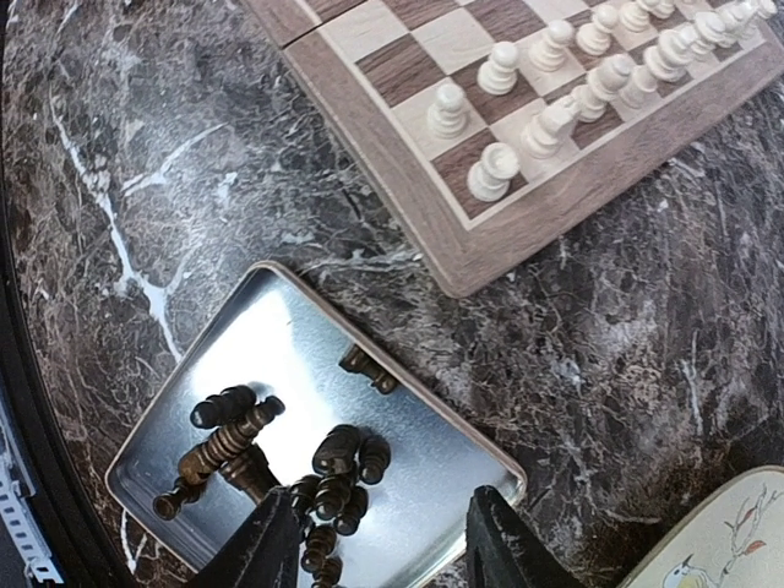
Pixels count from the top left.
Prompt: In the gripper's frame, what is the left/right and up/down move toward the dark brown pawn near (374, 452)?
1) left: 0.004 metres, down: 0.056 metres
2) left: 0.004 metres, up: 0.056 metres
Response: 1

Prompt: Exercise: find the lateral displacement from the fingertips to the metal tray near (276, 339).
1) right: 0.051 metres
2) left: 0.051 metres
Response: 2

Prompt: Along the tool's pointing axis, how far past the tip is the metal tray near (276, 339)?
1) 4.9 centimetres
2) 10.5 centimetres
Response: 2

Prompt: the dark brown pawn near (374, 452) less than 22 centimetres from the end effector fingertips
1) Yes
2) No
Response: 1

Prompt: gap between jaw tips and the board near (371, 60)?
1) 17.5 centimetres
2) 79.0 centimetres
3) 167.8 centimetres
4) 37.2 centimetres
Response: 1

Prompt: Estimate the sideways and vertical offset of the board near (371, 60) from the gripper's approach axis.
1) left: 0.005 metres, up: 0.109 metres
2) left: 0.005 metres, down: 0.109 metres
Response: 1

